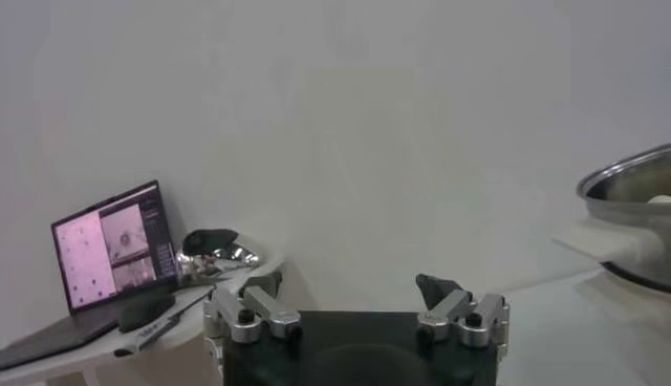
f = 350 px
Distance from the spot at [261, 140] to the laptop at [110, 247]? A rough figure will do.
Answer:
50 cm
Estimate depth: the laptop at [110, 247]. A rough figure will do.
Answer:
88 cm
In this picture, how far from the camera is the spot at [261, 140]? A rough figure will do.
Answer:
77 cm
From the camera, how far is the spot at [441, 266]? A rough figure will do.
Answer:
70 cm
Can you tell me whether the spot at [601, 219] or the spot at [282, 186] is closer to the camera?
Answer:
the spot at [601, 219]
